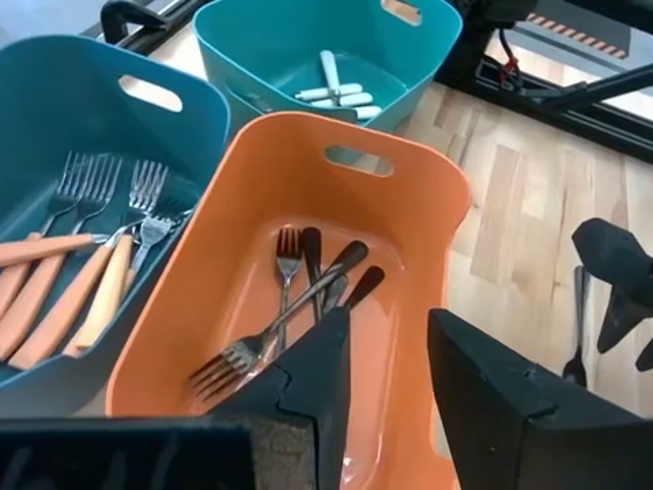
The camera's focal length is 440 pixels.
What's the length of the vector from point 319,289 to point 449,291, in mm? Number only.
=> 129
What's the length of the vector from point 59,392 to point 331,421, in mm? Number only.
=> 262
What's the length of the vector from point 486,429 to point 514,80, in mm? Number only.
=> 640
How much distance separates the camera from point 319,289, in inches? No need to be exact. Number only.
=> 16
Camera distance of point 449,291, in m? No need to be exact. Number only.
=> 0.42
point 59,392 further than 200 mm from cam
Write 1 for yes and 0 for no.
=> 1
